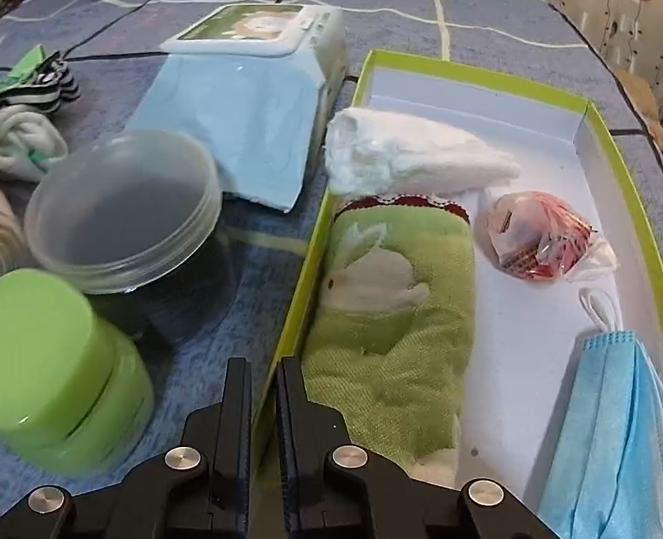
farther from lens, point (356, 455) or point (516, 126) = Point (516, 126).
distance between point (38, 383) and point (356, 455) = 7.8 cm.
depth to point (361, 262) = 14.9 cm.
